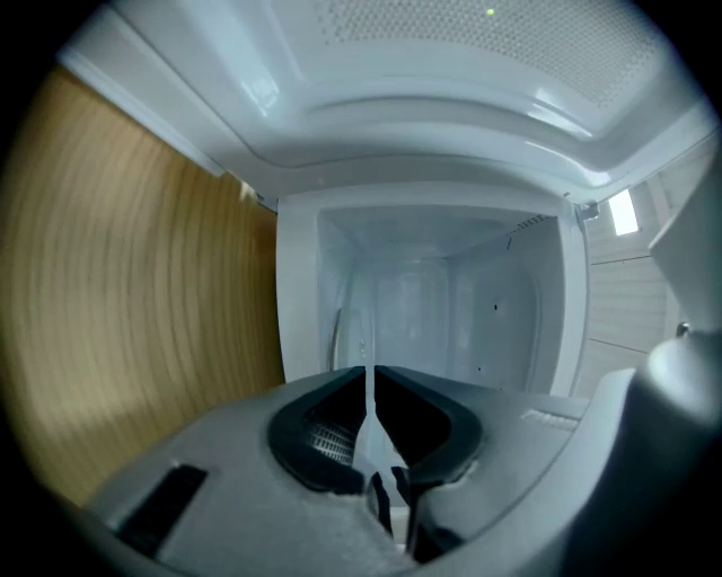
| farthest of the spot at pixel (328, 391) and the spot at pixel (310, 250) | spot at pixel (310, 250) |
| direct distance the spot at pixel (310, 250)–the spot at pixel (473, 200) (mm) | 99 |
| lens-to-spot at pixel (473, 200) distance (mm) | 84 |
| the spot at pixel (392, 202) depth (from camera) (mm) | 88 |
